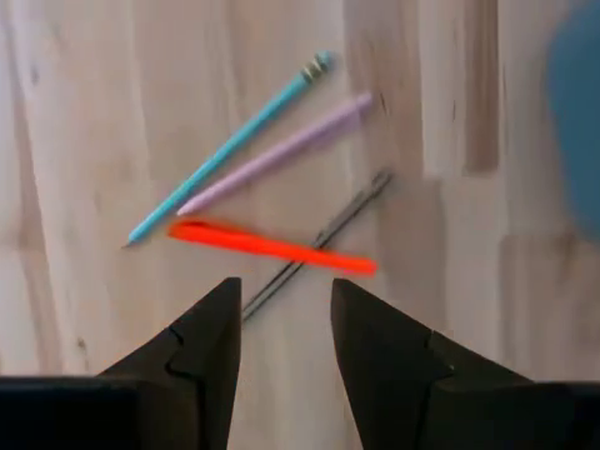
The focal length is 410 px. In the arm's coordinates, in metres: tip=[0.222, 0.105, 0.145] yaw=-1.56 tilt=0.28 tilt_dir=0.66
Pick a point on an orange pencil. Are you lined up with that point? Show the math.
Orange pencil: pixel (201, 231)
Spot straight below the gripper: (315, 226)
Error right in the picture ≈ -0.076 m
Error up in the picture ≈ -0.004 m
Picture right, in the arm's axes = (cos(yaw), sin(yaw)) = (cos(-1.56), sin(-1.56)) = (0.011, -1.000)
Picture up, in the arm's axes = (-sin(yaw), cos(yaw)) = (1.000, 0.011)
Move = error right × picture right + error up × picture up = -0.076 × (0.011, -1.000) + (-0.004) × (1.000, 0.011) = (-0.005, 0.076) m
New position = tip + move = (0.222, 0.105) + (-0.005, 0.076) = (0.217, 0.181) m
Length of the move = √((-0.005)² + 0.076²) = 0.076 m
Lined up (within 0.02 m)? 0.076 ≥ 0.02, so no
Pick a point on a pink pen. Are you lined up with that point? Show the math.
Pink pen: pixel (296, 143)
Spot straight below the gripper: (315, 226)
Error right in the picture ≈ -0.012 m
Error up in the picture ≈ 0.054 m
Picture right, in the arm's axes = (cos(yaw), sin(yaw)) = (cos(-1.56), sin(-1.56)) = (0.011, -1.000)
Picture up, in the arm's axes = (-sin(yaw), cos(yaw)) = (1.000, 0.011)
Move = error right × picture right + error up × picture up = -0.012 × (0.011, -1.000) + 0.054 × (1.000, 0.011) = (0.054, 0.013) m
New position = tip + move = (0.222, 0.105) + (0.054, 0.013) = (0.276, 0.118) m
Length of the move = √(0.054² + 0.013²) = 0.056 m
Lined up (within 0.02 m)? 0.056 ≥ 0.02, so no
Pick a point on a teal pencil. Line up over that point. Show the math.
Teal pencil: pixel (313, 70)
Spot straight below the gripper: (315, 226)
Error right in the picture ≈ -0.002 m
Error up in the picture ≈ 0.098 m
Picture right, in the arm's axes = (cos(yaw), sin(yaw)) = (cos(-1.56), sin(-1.56)) = (0.011, -1.000)
Picture up, in the arm's axes = (-sin(yaw), cos(yaw)) = (1.000, 0.011)
Move = error right × picture right + error up × picture up = -0.002 × (0.011, -1.000) + 0.098 × (1.000, 0.011) = (0.098, 0.003) m
New position = tip + move = (0.222, 0.105) + (0.098, 0.003) = (0.320, 0.108) m
Length of the move = √(0.098² + 0.003²) = 0.098 m
Lined up before moving (within 0.02 m)? 0.098 ≥ 0.02, so no
